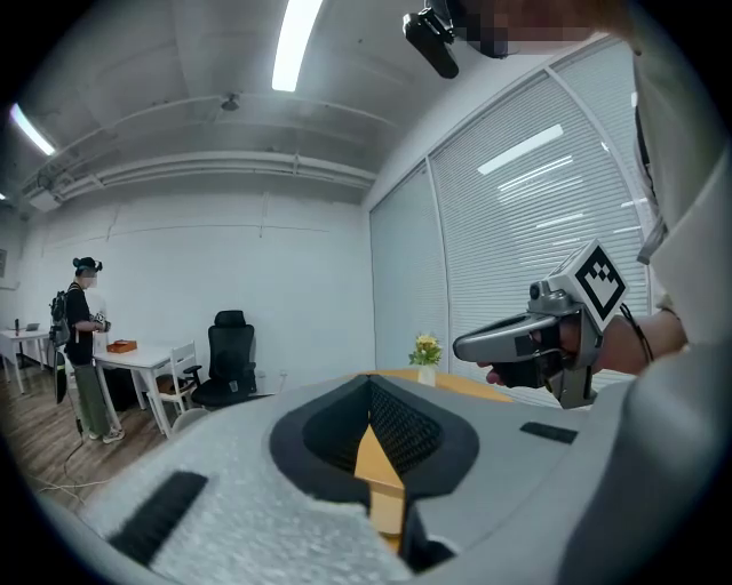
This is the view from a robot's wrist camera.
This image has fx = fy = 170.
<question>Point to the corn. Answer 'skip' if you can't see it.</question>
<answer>skip</answer>
